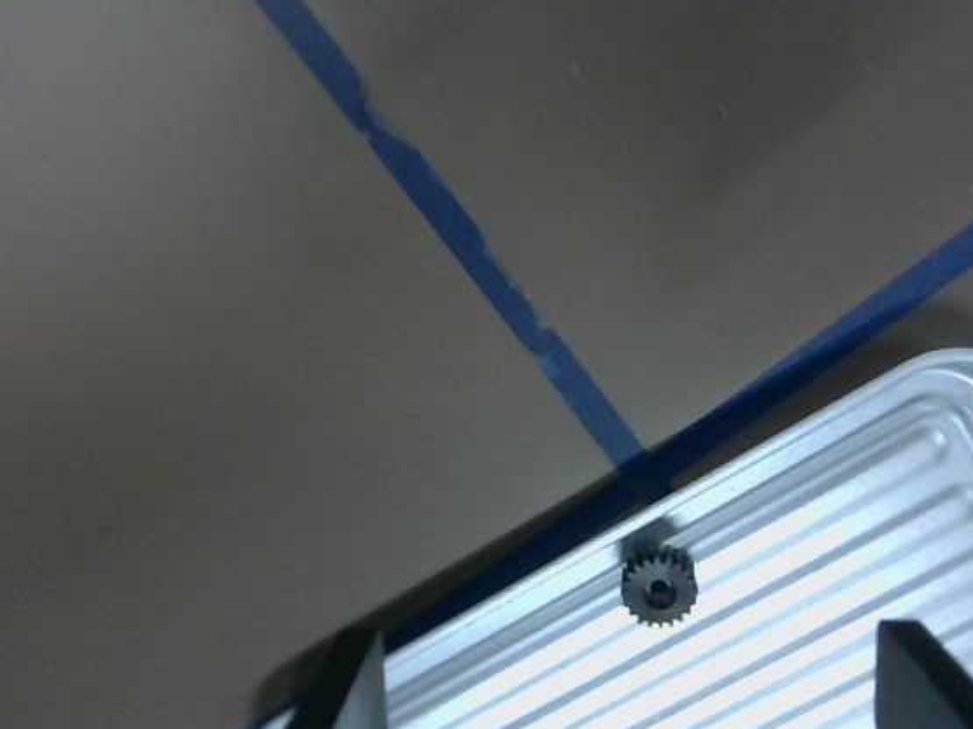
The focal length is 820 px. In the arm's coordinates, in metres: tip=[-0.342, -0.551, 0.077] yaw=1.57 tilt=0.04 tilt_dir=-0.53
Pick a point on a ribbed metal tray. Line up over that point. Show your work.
Ribbed metal tray: pixel (842, 528)
Where the gripper would land: (610, 502)
Gap right in the image ~ 0.069 m
Gap up in the image ~ -0.009 m
Image right, in the arm's axes = (cos(yaw), sin(yaw)) = (cos(1.57), sin(1.57)) = (0.001, 1.000)
Image up, in the arm's axes = (-sin(yaw), cos(yaw)) = (-1.000, 0.001)
Move = gap right * image right + gap up * image up = 0.069 * (0.001, 1.000) + (-0.009) * (-1.000, 0.001) = (0.009, 0.069) m
New position = tip + move = (-0.342, -0.551) + (0.009, 0.069) = (-0.333, -0.482) m
Length of the move = sqrt(0.009**2 + 0.069**2) = 0.070 m
Lined up before moving (within 0.02 m)? 0.070 >= 0.02, so no
